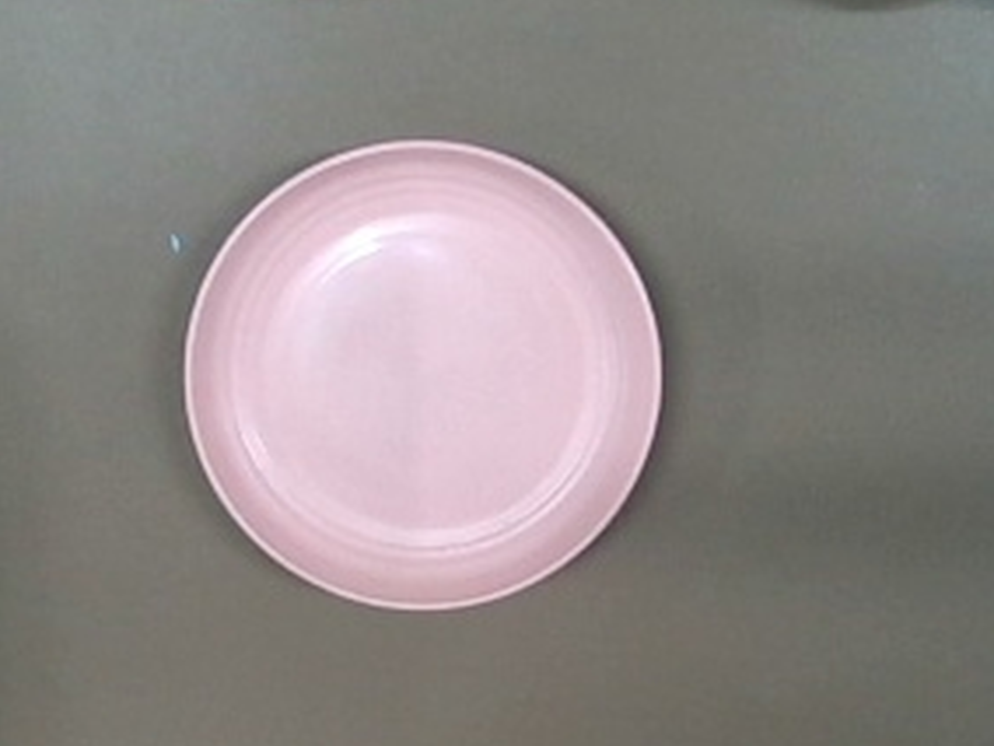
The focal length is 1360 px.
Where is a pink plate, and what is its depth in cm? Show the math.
Position in the image: (421, 348)
Opposite edges: (187, 374), (659, 374)
Size in pixels = 659 - 187 = 472 px
Physical size ≈ 20.1 cm
Depth = focal length * physical size / size in pixels = 1360 * 20.1 / 472 = 57.9 cm
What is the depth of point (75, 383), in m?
0.603
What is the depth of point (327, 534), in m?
0.600
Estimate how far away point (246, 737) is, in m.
0.630
